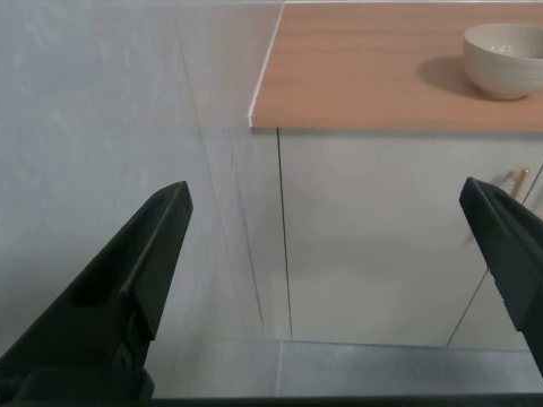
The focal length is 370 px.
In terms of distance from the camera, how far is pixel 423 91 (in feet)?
1.564

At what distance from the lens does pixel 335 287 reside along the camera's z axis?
68.1cm

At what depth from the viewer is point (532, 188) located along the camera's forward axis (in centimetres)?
49.1

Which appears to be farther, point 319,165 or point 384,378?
point 384,378

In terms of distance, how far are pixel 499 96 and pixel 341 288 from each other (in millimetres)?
410

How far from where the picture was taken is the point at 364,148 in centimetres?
47.3

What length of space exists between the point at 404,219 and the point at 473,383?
0.561 metres

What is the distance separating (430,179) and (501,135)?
4.05 inches

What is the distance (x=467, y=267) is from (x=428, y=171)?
0.241 metres

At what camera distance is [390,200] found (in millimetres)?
527

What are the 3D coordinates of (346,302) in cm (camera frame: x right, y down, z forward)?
(14.9, 19.5, 71.1)

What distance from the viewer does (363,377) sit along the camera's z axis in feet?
2.950

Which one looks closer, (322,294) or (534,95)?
(534,95)

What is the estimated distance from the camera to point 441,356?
2.882 feet

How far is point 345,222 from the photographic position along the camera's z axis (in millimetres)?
563

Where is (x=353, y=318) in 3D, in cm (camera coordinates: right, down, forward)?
(17.2, 23.9, 75.0)

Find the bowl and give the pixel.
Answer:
[519,59]
